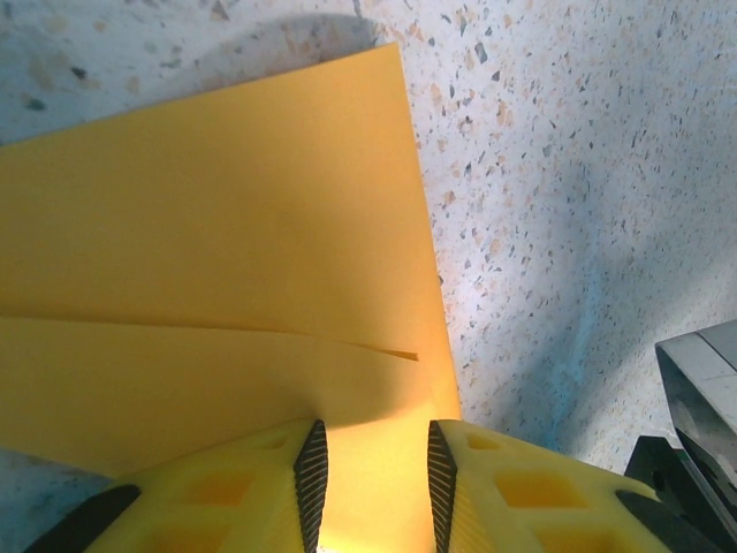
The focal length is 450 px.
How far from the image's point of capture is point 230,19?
0.064 meters

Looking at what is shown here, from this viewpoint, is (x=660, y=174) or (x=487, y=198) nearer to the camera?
(x=487, y=198)

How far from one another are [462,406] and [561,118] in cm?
8.8

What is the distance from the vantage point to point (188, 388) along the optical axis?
7.1 centimetres

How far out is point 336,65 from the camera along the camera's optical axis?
7.5 cm

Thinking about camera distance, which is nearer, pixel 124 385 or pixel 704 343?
pixel 124 385

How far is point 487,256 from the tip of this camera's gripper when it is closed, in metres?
0.057

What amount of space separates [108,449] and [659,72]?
204 millimetres

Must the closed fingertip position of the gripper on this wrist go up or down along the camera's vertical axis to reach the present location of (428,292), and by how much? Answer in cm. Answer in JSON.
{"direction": "up", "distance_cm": 3.0}

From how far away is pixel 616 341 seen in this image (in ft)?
0.674

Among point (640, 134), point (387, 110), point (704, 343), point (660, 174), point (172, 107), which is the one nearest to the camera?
point (172, 107)

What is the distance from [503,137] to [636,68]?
0.257 feet

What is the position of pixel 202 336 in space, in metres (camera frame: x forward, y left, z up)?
(0.070, 0.026, -0.010)

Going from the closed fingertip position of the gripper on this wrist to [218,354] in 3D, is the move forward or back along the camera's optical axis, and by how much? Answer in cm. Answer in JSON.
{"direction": "back", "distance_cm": 2.1}

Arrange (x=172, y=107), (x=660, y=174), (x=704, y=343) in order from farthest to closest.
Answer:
(x=660, y=174) > (x=704, y=343) > (x=172, y=107)

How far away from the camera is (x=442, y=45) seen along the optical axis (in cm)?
9.1

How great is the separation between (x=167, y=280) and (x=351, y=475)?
6.2cm

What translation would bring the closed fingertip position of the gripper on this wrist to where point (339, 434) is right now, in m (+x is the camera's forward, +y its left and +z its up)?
(0.001, 0.007, 0.001)

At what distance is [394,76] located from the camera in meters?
0.083

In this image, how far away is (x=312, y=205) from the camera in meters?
0.077

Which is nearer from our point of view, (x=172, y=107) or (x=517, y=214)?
(x=172, y=107)

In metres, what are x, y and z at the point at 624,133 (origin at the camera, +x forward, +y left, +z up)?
(0.158, -0.091, 0.051)

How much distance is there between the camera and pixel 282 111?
0.229 ft

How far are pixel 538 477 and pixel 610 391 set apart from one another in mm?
177

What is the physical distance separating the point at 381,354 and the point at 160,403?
0.045 m

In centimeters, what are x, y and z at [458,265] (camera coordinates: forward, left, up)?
(11.2, -2.3, 0.3)

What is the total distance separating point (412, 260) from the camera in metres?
0.099
